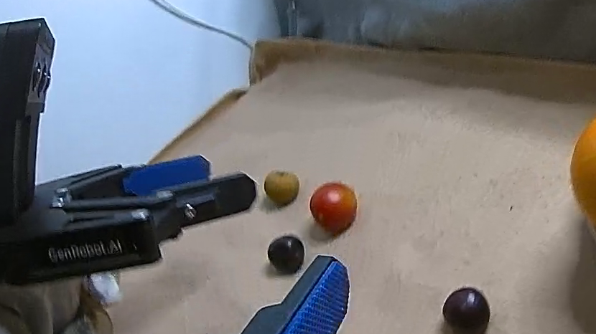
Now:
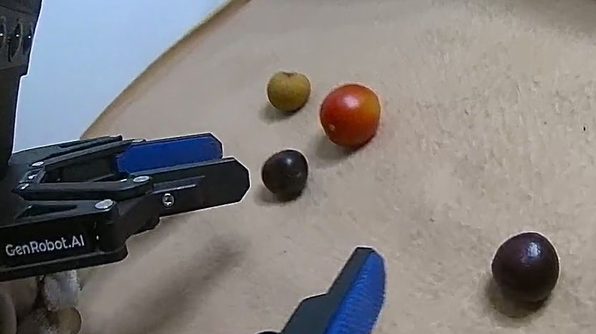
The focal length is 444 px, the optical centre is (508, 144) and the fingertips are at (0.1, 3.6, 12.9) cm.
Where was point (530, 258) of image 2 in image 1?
[468, 304]
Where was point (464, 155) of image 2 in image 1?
[422, 234]
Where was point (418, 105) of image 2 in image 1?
[386, 196]
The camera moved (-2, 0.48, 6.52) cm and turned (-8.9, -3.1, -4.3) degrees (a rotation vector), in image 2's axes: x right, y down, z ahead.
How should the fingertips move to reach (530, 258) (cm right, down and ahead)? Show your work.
Match in image 1: (468, 304)
Lens distortion: too large to triangulate
Depth ≈ 14.5 cm
Right of the camera = (x − centre x) × depth / focal length = (530 − 508) × 14.5 / 444 = 0.7 cm
Down from the camera = (y − centre y) × depth / focal length = (258 − 144) × 14.5 / 444 = 3.7 cm
Offset = (right, down, depth) − fingertips = (0.7, 3.7, 14.5) − (0.1, 3.6, 12.9) = (0.6, 0.1, 1.6) cm
Between the fingers? maybe
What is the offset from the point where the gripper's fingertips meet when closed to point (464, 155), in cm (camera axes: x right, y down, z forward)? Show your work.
Match in image 1: (422, 234)
Lens distortion: too large to triangulate
Depth ≈ 20.3 cm
Right of the camera = (x − centre x) × depth / focal length = (464 − 508) × 20.3 / 444 = -2.0 cm
Down from the camera = (y − centre y) × depth / focal length = (155 − 144) × 20.3 / 444 = 0.5 cm
Offset = (right, down, depth) − fingertips = (-2.0, 0.5, 20.3) − (0.1, 3.6, 12.9) = (-2.1, -3.1, 7.4) cm
Between the fingers? no
